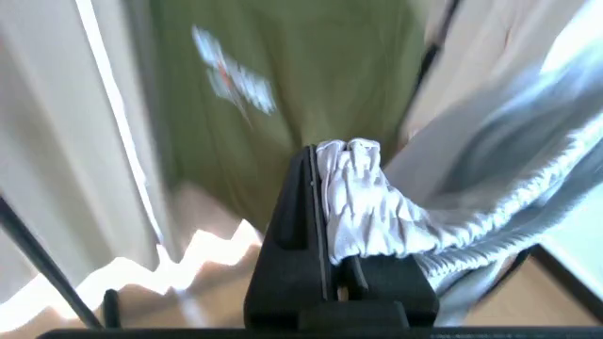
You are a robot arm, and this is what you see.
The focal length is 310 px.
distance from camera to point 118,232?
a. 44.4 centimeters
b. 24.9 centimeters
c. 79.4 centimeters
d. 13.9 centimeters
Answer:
c. 79.4 centimeters
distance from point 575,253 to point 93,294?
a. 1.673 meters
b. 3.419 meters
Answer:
a. 1.673 meters
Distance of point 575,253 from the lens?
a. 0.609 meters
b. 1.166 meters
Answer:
b. 1.166 meters
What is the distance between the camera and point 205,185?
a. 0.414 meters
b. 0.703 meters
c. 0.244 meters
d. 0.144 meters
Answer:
b. 0.703 meters
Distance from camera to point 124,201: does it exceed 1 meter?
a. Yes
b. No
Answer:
b. No
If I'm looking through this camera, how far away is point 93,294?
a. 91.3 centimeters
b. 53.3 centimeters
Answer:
a. 91.3 centimeters
